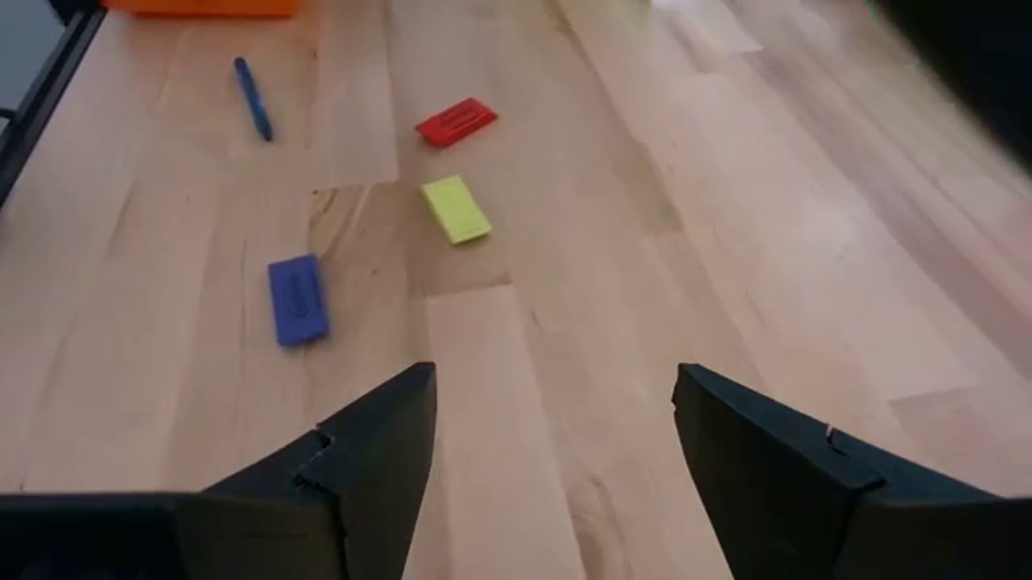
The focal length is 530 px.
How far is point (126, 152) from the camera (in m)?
0.29
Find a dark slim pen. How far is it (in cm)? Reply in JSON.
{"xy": [263, 126], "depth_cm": 29.8}
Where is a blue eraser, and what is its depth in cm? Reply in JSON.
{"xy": [295, 284], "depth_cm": 22.9}
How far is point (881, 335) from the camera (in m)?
0.23
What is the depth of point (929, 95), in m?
0.35
